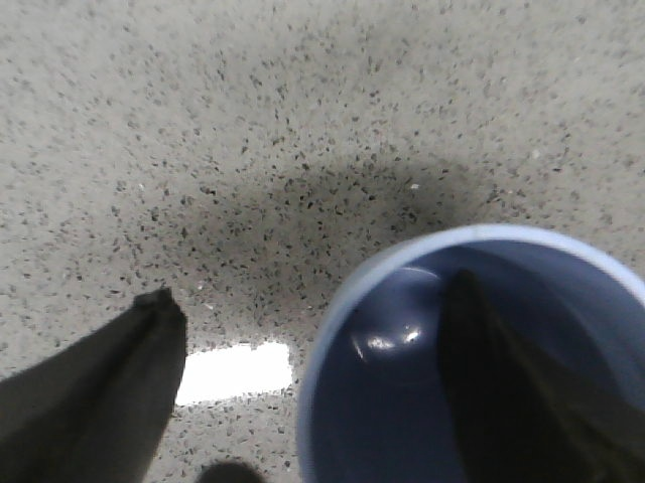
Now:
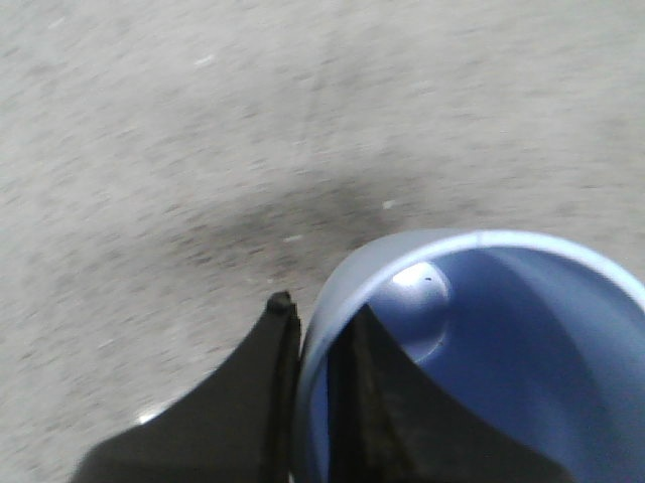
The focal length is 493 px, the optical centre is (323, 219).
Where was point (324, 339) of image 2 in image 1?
moved
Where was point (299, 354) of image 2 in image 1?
on the gripper
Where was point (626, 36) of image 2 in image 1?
out of view
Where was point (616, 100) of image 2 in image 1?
out of view
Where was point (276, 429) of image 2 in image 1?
on the gripper
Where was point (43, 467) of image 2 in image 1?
hidden
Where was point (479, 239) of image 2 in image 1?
moved
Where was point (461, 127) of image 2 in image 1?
out of view
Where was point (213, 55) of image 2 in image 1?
out of view
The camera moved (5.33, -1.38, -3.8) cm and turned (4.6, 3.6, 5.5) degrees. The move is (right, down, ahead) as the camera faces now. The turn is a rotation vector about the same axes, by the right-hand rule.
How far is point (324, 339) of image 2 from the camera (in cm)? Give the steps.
Same point in image 1: it moved, so can't triangulate
Depth ≈ 9.8 cm
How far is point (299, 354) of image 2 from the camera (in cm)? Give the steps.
Same point in image 1: it moves with the camera, so can't triangulate
Depth ≈ 11.0 cm
